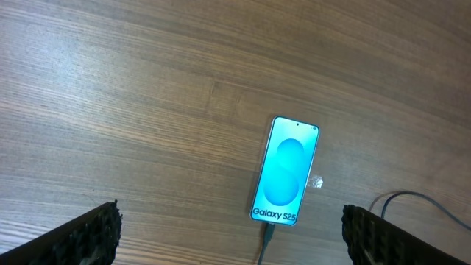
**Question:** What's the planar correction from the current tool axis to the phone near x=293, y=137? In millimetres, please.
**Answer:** 79 right; 77 down

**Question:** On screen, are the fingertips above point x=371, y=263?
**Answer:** yes

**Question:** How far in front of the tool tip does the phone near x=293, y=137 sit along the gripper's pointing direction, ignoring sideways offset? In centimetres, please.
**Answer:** 22.2

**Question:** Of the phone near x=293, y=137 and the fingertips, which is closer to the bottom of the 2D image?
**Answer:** the fingertips

